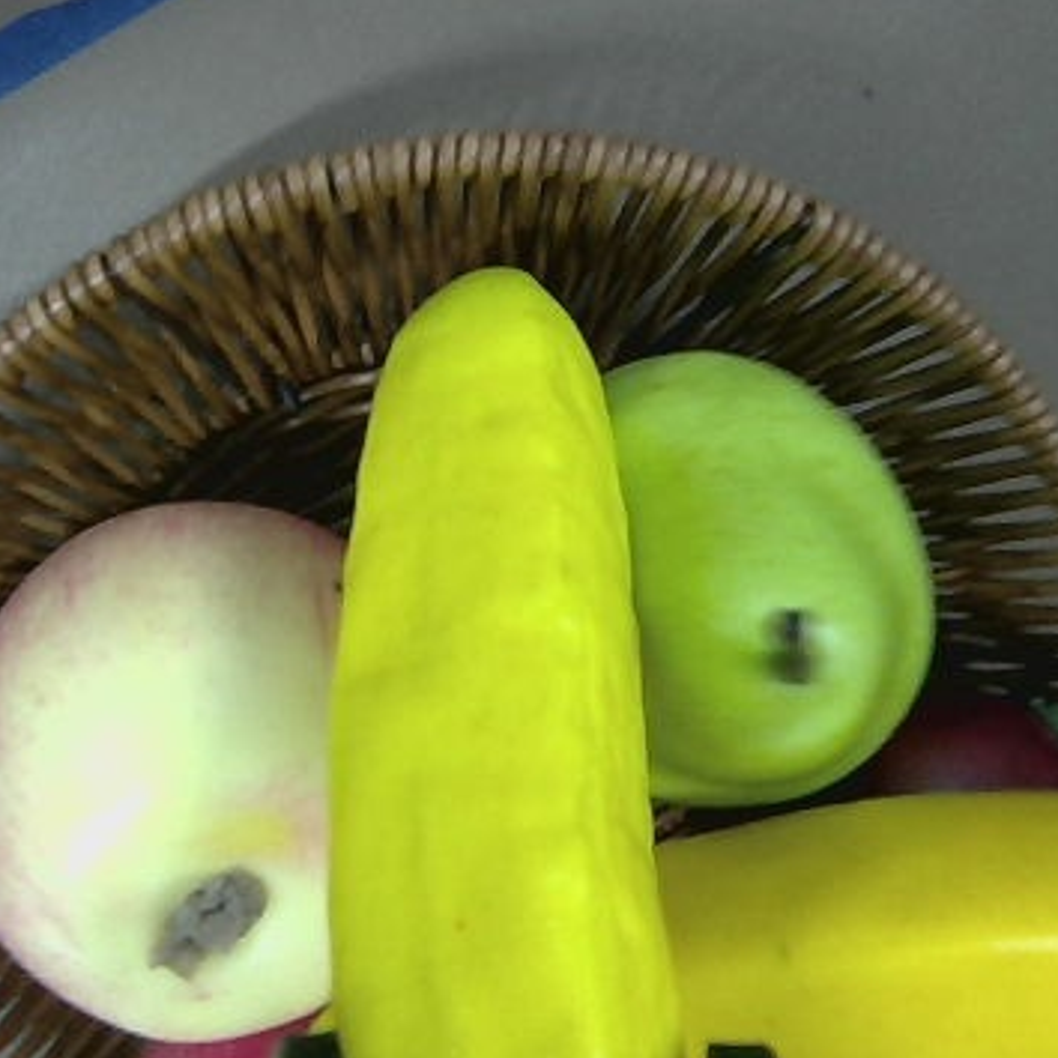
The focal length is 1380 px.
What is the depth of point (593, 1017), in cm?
14.3
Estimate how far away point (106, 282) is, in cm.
22.9
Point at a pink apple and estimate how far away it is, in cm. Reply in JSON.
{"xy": [141, 718], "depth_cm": 21.4}
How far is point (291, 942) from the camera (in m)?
0.22
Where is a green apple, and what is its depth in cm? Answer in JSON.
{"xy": [778, 560], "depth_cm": 20.3}
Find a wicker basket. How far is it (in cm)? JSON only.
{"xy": [201, 360], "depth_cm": 24.5}
